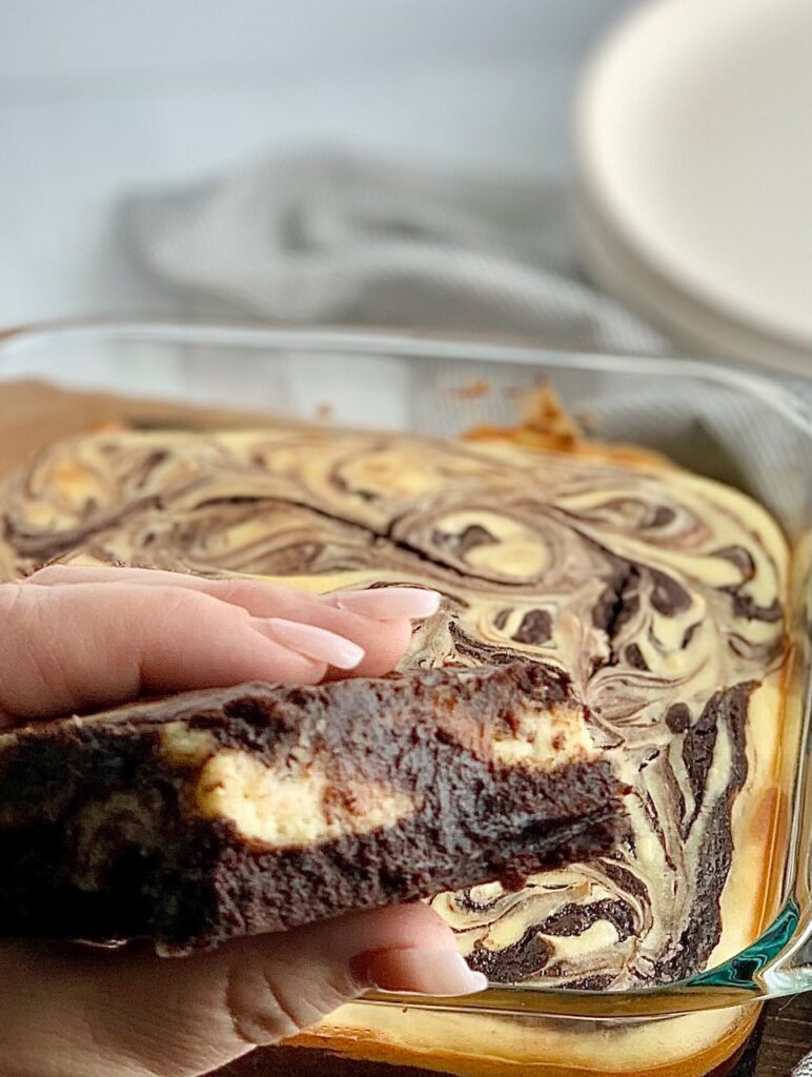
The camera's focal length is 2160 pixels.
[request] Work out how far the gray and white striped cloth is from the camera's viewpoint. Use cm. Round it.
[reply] 98 cm
